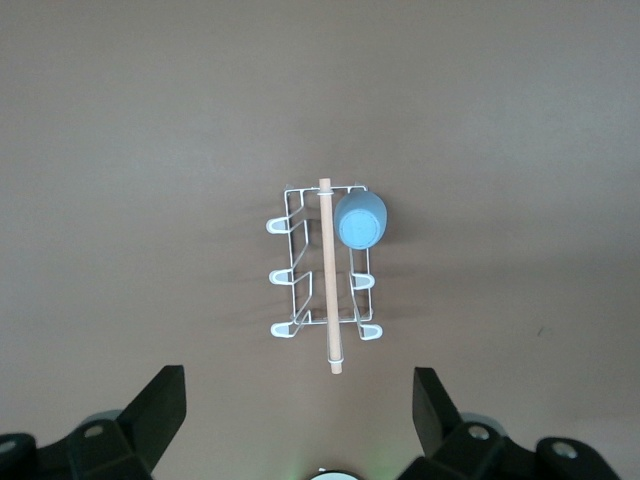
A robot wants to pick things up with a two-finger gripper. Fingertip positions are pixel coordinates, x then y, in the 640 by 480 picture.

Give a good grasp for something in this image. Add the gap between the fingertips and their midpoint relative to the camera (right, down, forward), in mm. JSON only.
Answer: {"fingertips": [[317, 275], [343, 273]], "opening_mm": 34, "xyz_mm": [10, 40, 513]}

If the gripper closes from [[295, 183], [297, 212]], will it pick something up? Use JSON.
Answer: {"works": false, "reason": "finger_hits_object"}

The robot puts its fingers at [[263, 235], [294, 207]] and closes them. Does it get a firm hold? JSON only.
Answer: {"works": true}

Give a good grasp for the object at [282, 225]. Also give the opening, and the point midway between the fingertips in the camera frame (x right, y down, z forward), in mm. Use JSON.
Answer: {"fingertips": [[278, 209], [281, 237]], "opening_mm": 38, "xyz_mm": [-58, -28, 524]}

